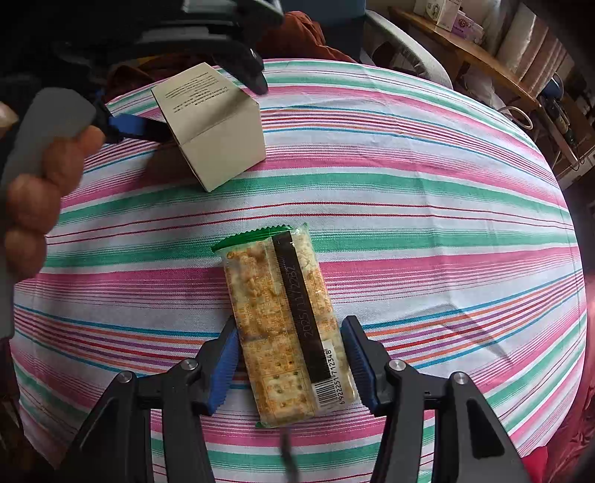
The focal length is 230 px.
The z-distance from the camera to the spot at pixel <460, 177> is 16.2 cm.
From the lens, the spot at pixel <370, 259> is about 14.1 cm away.
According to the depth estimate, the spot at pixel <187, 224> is 14.5 cm from the camera.
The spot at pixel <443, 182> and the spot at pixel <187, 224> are 20.7 cm apart.
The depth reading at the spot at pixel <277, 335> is 11.2 cm.
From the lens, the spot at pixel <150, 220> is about 14.6 cm away.
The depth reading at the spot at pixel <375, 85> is 19.5 cm.
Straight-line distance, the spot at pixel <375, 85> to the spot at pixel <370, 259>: 21.3 cm.
